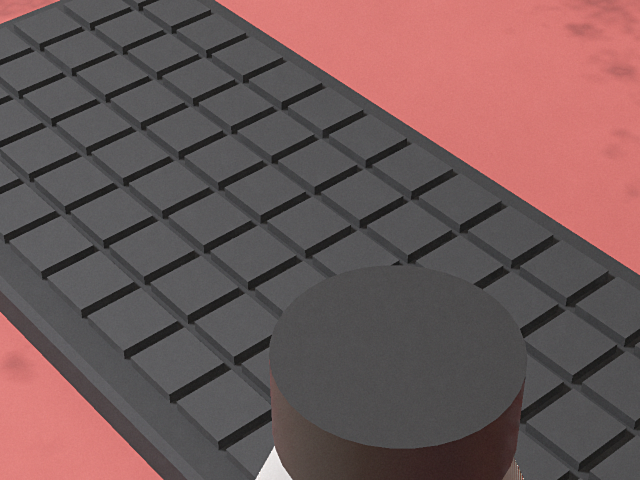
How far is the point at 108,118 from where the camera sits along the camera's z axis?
40.4cm

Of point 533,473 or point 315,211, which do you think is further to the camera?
point 315,211

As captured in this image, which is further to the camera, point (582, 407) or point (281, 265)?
point (281, 265)

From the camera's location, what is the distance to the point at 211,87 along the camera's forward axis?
41.6 cm

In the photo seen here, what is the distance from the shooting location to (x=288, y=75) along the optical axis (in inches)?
16.55

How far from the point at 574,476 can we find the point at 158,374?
0.099 meters

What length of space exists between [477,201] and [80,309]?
111 mm

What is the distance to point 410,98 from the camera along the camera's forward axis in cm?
44.0

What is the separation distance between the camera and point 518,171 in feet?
1.346

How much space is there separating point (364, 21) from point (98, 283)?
0.171 meters

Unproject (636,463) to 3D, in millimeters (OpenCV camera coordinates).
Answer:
(70, 49, 302)

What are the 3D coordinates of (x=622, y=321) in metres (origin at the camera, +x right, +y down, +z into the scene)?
(0.074, 0.020, 0.336)

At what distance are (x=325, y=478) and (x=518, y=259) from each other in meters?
0.209

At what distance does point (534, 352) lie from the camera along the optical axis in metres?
0.330

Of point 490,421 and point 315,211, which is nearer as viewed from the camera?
point 490,421

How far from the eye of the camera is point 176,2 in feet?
1.490

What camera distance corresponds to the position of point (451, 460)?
15.0 centimetres
